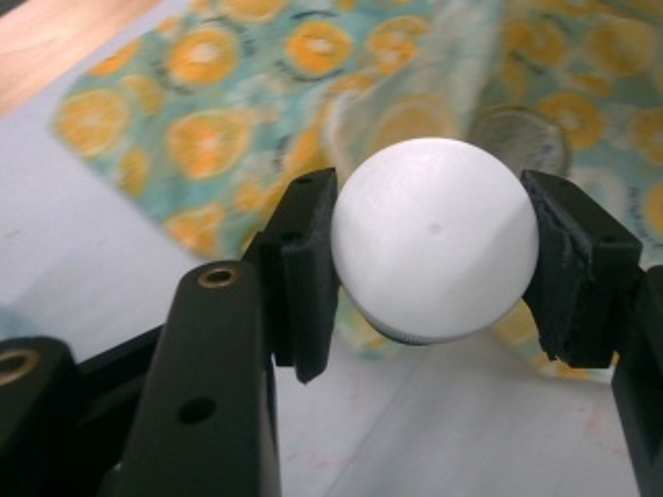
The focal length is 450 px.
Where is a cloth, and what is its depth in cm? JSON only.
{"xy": [264, 90], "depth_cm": 30.3}
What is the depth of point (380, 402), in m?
0.236
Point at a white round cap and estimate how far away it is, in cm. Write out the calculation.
Position in the image: (431, 226)
Edges: (339, 270), (532, 206)
Span in the image = sqrt((532 - 339)^2 + (270 - 206)^2) = 203 px
Actual span ≈ 4.6 cm
Distance from the camera = focal length * actual span / span in the image = 450 * 4.6 / 203 = 10.2 cm
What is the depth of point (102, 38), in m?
0.338
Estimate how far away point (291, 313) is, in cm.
8.4
